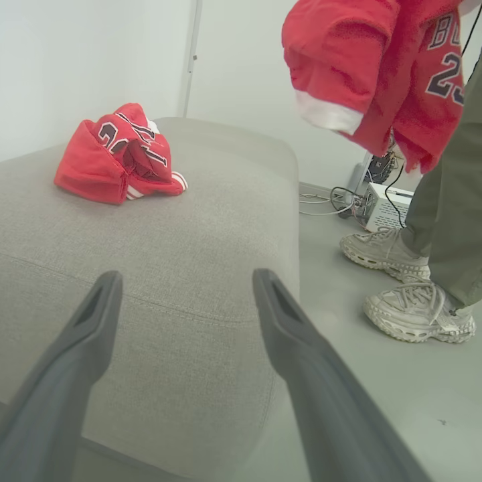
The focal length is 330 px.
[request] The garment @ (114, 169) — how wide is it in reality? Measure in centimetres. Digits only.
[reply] 10.3
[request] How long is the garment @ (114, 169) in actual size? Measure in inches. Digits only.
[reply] 6.1
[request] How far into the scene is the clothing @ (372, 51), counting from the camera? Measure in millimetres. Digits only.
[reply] 225
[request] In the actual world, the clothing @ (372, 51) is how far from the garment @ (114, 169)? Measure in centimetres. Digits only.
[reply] 27.2
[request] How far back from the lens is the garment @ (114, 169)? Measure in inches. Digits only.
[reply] 14.9
